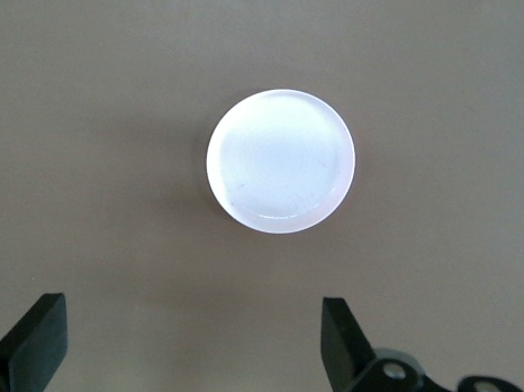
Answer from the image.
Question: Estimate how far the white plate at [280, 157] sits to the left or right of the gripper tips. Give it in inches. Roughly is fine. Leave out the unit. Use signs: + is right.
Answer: +3

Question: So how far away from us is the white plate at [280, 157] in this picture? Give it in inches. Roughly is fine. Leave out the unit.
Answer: 22

